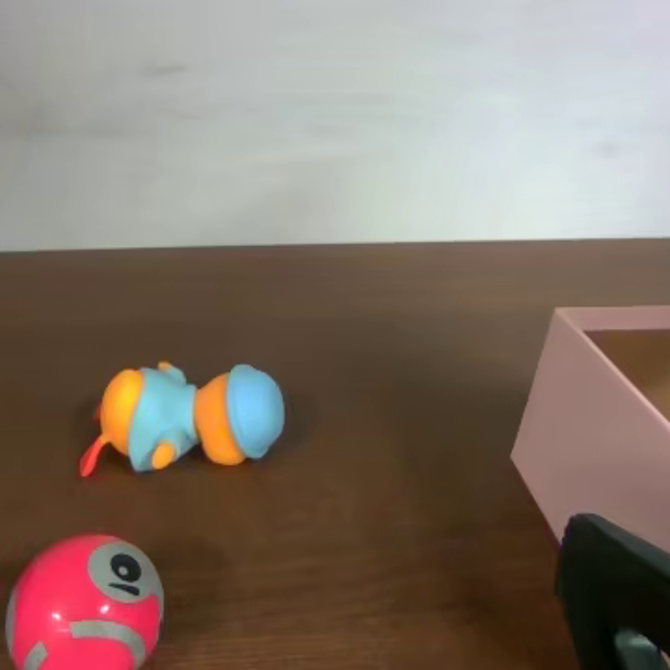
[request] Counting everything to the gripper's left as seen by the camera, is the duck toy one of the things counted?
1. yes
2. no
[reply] 1. yes
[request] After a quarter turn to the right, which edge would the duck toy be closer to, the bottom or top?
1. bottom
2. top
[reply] 2. top
